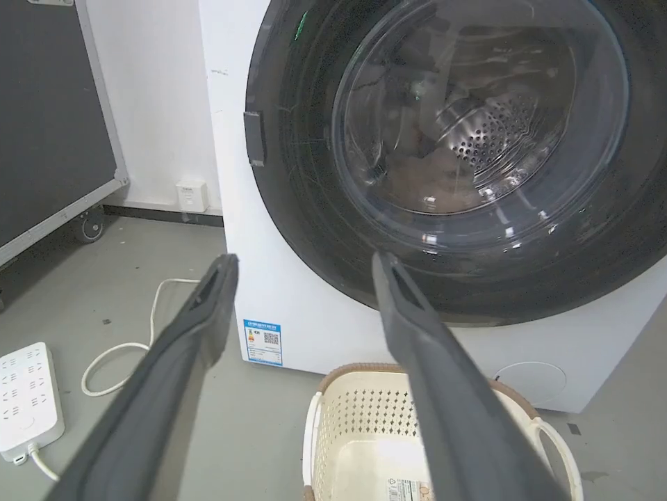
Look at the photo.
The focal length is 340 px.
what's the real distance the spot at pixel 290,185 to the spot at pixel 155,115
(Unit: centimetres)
81.8 centimetres
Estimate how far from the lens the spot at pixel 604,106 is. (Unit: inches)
13.9 inches
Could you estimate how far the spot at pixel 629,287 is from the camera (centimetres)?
45.0 centimetres
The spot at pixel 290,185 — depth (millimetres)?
412 millimetres
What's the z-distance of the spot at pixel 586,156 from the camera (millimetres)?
382 millimetres
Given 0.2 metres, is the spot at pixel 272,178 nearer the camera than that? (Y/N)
N
